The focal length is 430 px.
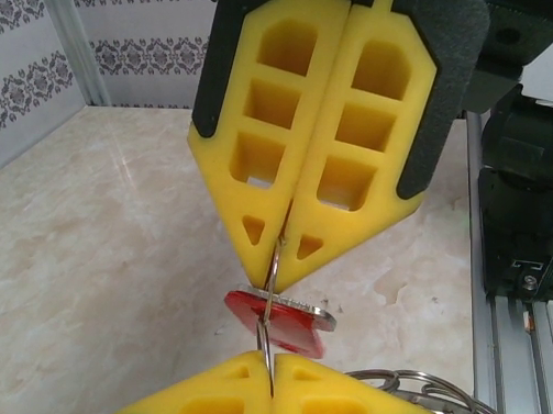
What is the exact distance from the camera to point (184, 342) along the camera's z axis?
15.35 inches

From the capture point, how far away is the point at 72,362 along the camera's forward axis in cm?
38.5

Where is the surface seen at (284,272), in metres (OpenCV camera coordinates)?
(0.002, 0.014, 0.092)

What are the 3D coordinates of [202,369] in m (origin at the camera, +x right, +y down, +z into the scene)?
(-0.063, 0.139, 0.365)

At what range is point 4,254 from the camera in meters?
0.519

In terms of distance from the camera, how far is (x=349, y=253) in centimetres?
45.4

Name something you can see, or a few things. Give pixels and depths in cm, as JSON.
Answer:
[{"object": "tiny red key", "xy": [288, 324], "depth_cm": 9.8}]

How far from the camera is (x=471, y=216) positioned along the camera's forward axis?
47.7 centimetres

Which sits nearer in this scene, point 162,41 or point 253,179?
point 253,179

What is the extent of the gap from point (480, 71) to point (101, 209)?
1.754 feet

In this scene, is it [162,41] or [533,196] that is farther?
[162,41]

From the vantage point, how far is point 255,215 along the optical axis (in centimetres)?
9.1

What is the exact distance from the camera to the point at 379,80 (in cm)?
9.2

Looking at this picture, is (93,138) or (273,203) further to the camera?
(93,138)

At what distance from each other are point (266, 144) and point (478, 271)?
0.387 metres

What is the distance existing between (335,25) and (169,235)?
1.491 ft

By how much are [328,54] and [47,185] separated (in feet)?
2.151

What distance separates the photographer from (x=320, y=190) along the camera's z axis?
0.094 metres
